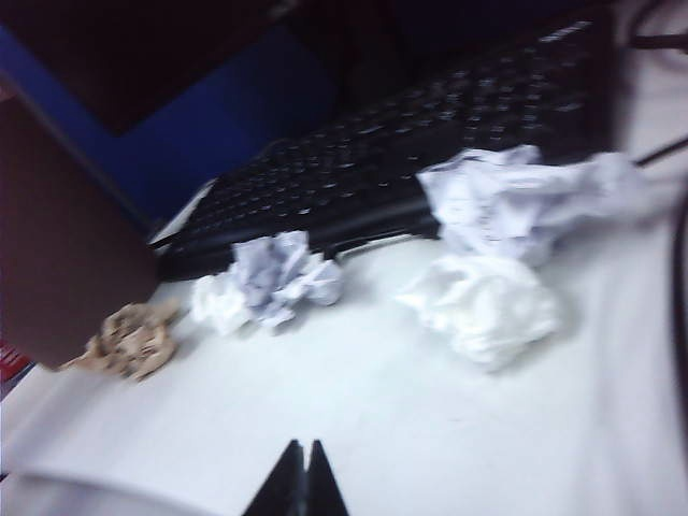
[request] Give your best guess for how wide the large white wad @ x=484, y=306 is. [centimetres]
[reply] 4.6 cm
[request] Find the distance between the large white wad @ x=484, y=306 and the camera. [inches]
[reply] 7.1 in
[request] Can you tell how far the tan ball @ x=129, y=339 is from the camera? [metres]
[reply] 0.367 m
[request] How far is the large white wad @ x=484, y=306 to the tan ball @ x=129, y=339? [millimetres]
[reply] 287 mm
